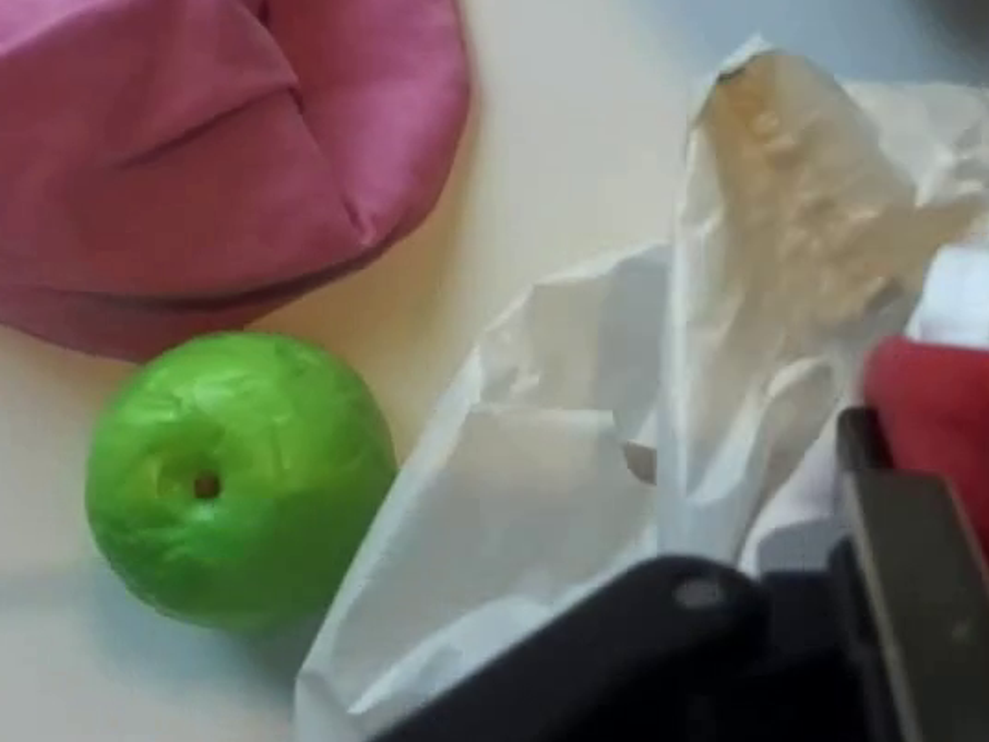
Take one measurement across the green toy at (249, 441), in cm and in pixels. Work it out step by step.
Actual size: about 7.4 cm
Edge pixels: (164, 613), (299, 342)
Apparent size = sqrt((299 - 164)^2 + (613 - 342)^2) = 303 px
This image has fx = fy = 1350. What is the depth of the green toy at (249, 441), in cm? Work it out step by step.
Depth = focal length * actual size / apparent size = 1350 * 7.4 / 303 = 33.0 cm
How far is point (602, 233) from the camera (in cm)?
40.8
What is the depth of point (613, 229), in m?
0.41
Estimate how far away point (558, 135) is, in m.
0.41
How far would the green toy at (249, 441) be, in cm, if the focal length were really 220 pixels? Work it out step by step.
Depth = focal length * actual size / apparent size = 220 * 7.4 / 303 = 5.4 cm
